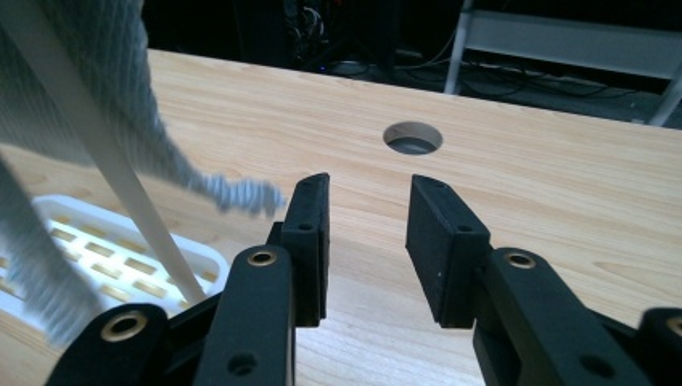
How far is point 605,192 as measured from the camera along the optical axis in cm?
24.2

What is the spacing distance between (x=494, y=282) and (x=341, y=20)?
1963 mm

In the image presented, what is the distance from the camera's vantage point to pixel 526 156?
0.273 metres

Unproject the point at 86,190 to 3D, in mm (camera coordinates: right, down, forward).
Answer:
(-192, -2, 262)

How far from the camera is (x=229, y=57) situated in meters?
1.419

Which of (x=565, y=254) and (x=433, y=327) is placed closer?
(x=433, y=327)

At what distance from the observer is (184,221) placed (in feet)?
0.782

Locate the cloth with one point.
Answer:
(97, 79)

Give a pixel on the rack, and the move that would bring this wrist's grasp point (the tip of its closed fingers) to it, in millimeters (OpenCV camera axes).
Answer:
[103, 248], offset (-148, 26, 91)

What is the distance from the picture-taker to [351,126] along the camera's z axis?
313 mm

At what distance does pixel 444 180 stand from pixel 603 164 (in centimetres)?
12.4

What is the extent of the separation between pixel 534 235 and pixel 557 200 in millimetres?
41

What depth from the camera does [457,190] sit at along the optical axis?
0.811 feet

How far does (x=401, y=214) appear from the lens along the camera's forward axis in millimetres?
232

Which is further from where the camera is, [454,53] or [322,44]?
[322,44]

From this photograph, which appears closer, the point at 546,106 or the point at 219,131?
the point at 219,131

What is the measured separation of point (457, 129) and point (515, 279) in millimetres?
259

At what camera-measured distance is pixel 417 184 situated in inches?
3.91

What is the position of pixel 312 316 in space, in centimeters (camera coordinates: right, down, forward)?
(-0.6, 2.8, 8.0)
